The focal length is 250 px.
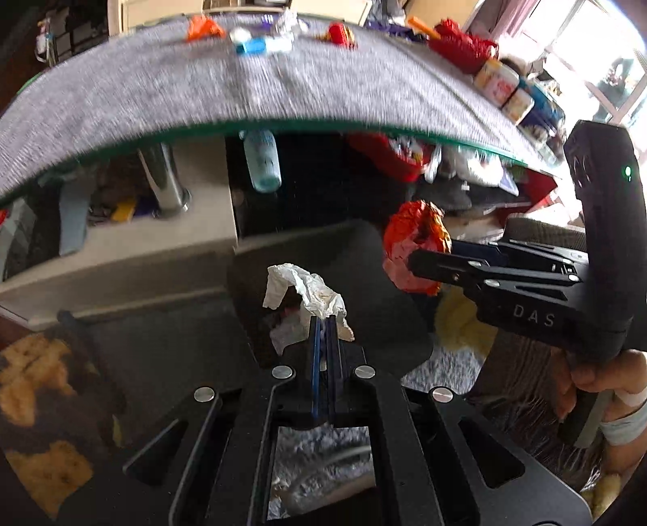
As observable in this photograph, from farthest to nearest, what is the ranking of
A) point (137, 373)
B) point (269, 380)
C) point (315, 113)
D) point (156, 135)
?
1. point (137, 373)
2. point (315, 113)
3. point (156, 135)
4. point (269, 380)

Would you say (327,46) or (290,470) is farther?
(290,470)

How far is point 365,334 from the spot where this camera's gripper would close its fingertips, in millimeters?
136

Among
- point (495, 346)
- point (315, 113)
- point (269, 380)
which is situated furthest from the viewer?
point (495, 346)

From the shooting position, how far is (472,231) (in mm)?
670

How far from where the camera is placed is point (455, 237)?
2.081 feet

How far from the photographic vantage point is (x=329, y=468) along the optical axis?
0.349m

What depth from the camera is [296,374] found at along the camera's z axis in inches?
3.04

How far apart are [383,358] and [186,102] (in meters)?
0.285

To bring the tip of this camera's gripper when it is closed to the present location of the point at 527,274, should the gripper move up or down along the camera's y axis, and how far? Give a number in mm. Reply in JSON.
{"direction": "up", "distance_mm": 28}

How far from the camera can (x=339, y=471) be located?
0.349 metres

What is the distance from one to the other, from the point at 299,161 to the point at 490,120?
1.033ft

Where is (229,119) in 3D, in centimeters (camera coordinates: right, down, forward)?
(-5.5, -8.2, 12.2)

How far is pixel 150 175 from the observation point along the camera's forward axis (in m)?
0.195

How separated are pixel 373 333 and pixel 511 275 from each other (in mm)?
177

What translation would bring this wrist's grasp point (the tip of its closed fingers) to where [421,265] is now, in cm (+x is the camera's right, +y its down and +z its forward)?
(6.1, -3.2, 1.8)

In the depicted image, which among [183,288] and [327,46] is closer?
[327,46]

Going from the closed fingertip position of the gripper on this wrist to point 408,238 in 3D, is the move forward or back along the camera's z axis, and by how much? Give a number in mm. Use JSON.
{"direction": "forward", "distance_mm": 33}

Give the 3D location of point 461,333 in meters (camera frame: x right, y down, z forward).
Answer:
(0.241, 0.129, 0.378)

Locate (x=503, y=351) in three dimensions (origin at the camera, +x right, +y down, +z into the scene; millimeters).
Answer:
(204, 103, 215)

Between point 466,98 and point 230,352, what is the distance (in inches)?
23.68

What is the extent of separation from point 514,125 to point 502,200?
201 millimetres

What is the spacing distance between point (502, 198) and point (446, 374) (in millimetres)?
463

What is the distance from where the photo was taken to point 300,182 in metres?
0.338

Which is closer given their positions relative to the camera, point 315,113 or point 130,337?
point 315,113

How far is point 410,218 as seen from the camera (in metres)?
0.168

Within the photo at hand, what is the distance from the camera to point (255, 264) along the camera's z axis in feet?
0.832
